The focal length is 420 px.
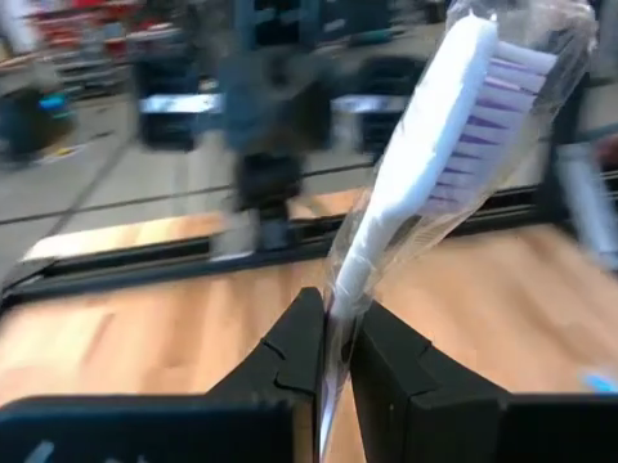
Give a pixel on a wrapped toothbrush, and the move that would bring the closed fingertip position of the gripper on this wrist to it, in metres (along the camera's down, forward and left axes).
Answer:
[446,143], offset (-0.034, -0.042, -0.016)

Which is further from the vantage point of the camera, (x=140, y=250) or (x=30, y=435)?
(x=140, y=250)

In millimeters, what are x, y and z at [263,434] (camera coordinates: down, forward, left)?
(17, 35, 4)

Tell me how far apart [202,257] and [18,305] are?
0.825ft

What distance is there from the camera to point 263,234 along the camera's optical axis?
53.2 cm

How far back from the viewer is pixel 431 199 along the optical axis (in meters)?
0.07

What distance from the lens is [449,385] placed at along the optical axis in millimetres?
61

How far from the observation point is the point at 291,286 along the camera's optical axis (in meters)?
0.52

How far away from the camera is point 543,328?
0.42 m

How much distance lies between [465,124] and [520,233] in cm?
56.9

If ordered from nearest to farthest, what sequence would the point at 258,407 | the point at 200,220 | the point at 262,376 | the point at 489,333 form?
the point at 258,407 < the point at 262,376 < the point at 489,333 < the point at 200,220

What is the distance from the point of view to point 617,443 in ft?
0.12

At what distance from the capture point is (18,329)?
49.3cm

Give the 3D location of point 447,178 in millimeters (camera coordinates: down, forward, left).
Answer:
(-9, 71, -23)

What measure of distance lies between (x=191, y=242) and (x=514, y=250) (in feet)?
1.40

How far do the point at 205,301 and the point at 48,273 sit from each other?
23.9cm

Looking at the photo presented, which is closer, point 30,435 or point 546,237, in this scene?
point 30,435

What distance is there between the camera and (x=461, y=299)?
0.47m
